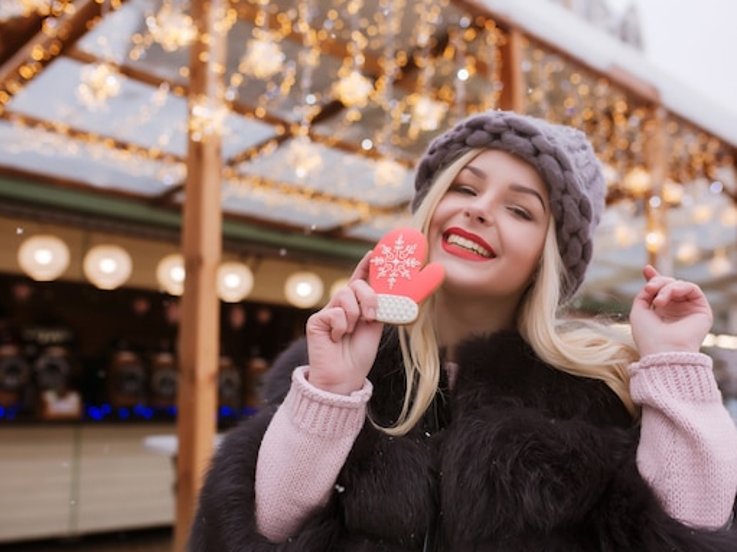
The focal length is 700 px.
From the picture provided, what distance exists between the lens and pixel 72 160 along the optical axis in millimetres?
6128

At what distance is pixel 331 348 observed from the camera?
1.06 meters

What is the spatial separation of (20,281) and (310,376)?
637 centimetres

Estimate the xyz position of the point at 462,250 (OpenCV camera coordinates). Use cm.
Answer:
(17, -5, 127)

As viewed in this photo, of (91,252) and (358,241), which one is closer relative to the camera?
(91,252)

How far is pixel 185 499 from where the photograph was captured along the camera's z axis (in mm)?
2876

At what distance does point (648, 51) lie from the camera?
29.3 feet

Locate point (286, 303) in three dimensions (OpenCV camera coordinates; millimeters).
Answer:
(-999, 333, 8520)

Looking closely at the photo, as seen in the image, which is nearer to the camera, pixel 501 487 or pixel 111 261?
pixel 501 487

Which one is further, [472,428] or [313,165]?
[313,165]

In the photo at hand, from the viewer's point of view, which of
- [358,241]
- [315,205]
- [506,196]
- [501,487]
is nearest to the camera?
[501,487]

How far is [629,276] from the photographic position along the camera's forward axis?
32.1 feet

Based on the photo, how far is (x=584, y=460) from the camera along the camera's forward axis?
1064 millimetres

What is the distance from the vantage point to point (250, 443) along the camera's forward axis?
4.02 feet

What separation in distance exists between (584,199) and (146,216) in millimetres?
6580

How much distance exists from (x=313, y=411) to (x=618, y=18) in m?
8.58

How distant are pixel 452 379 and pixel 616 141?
16.8 ft

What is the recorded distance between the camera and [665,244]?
4.96 metres

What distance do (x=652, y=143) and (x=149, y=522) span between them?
586 cm

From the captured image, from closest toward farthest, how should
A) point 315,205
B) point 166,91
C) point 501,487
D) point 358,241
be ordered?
point 501,487 → point 166,91 → point 315,205 → point 358,241

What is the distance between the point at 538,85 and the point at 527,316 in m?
4.04

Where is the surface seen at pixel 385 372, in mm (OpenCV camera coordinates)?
(33, 184, 1337)

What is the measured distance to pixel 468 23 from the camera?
166 inches
